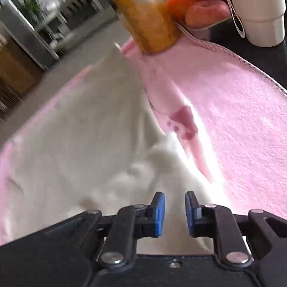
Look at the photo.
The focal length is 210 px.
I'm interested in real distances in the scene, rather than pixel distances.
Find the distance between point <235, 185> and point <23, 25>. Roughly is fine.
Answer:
240 cm.
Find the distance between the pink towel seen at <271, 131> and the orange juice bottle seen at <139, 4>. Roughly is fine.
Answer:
29 cm.
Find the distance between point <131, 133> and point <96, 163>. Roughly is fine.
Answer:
7 cm.
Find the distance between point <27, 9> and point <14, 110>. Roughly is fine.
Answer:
116 cm.
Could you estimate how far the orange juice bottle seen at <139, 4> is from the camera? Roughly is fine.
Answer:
31 cm.
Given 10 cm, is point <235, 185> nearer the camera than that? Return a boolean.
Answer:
False
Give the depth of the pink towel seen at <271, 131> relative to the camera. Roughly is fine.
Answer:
20 cm.
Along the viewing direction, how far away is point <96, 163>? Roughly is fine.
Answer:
31 cm.
